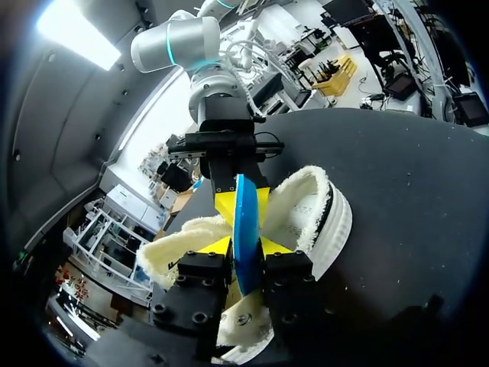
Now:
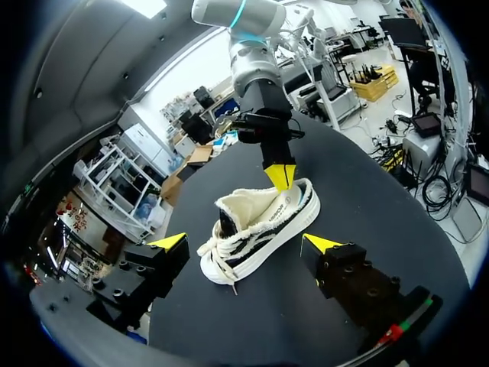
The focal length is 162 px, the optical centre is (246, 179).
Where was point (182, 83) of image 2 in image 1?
[153, 136]
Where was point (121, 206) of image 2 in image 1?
[118, 270]
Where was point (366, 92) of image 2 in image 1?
[330, 88]
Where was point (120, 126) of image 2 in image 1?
[102, 189]
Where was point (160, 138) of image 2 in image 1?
[143, 195]
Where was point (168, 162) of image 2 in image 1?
[157, 218]
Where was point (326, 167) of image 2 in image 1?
[328, 149]
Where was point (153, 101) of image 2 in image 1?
[129, 159]
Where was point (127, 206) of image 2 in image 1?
[125, 270]
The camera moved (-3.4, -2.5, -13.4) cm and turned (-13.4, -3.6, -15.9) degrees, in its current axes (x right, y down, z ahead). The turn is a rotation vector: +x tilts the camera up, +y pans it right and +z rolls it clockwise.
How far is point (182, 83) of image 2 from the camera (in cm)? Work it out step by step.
In image 1: (153, 136)
Lens distortion: too large to triangulate
Depth by eye ≈ 379.3 cm
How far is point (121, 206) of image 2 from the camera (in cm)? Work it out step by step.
In image 1: (118, 270)
Lens distortion: too large to triangulate
Depth by eye ≈ 230.6 cm
